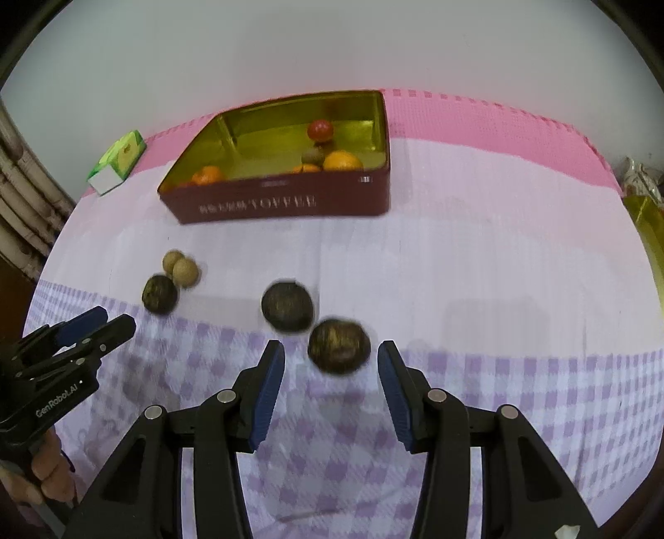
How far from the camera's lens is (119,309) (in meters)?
0.214

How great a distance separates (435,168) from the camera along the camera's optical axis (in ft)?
0.768

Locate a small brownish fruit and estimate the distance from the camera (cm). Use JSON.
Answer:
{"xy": [312, 156], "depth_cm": 23.6}

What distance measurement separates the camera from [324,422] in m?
0.145

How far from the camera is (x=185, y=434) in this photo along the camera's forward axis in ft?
0.202

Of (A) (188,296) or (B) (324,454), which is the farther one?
(A) (188,296)

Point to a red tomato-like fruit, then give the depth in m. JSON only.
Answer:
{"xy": [321, 129], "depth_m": 0.257}

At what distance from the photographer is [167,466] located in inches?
1.84

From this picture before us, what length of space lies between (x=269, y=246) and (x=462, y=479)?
0.684 feet

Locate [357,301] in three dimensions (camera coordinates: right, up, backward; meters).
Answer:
(0.019, -0.014, -0.181)

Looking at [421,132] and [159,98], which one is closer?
[421,132]

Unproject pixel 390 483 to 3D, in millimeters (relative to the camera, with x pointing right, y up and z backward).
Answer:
(38, -127, -121)

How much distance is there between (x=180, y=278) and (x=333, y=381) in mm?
154

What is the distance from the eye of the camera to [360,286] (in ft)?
0.611

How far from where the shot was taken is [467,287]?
17.3 cm

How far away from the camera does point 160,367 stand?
178 mm

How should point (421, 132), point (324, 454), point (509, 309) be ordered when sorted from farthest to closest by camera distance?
1. point (421, 132)
2. point (509, 309)
3. point (324, 454)

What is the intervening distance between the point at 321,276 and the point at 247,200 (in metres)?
0.096

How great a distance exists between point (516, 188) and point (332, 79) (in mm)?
333

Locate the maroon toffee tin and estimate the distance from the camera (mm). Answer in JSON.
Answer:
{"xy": [289, 203], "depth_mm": 210}
